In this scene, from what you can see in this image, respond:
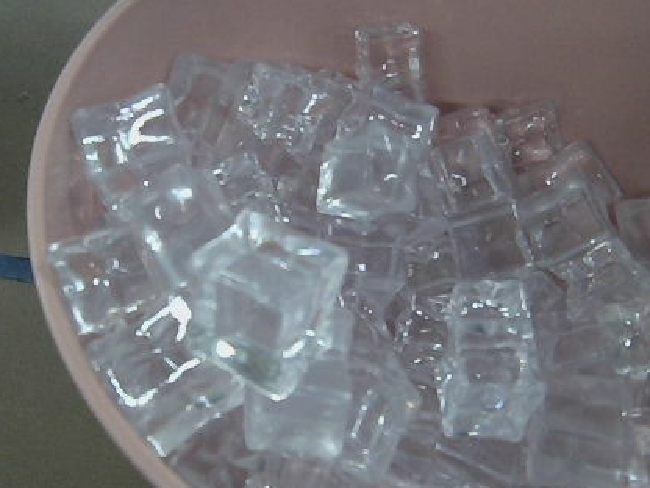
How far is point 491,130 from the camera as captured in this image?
242 mm

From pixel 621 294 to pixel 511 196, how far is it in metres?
0.042

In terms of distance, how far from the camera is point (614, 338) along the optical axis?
201 millimetres

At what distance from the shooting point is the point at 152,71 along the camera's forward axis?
202 mm

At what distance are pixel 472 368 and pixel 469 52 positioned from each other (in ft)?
0.386

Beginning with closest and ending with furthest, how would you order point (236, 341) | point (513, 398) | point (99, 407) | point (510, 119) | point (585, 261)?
point (99, 407)
point (236, 341)
point (513, 398)
point (585, 261)
point (510, 119)

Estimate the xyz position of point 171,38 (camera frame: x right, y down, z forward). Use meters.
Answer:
(-0.043, -0.058, 0.206)

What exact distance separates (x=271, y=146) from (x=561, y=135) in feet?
0.339

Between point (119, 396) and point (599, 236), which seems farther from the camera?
point (599, 236)

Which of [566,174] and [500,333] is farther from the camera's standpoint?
[566,174]

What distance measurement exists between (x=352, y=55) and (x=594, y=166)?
0.087 m

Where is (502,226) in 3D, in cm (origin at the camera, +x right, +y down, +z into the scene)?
(5.2, -0.5, 21.9)

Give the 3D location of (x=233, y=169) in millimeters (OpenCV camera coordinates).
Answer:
(-26, -21, 204)

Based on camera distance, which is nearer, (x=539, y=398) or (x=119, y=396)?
(x=119, y=396)

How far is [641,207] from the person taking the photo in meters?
0.225

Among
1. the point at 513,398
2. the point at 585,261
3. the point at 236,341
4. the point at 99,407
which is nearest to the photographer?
the point at 99,407

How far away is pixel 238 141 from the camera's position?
21.4 centimetres

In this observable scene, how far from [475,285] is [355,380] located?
4.9 cm

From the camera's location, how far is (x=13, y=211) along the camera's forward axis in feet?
0.862

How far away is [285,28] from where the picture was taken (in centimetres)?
23.5

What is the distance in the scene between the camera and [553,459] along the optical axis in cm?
18.1

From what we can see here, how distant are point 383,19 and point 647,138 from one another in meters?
0.095

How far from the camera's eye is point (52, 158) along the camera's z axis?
16.3 centimetres
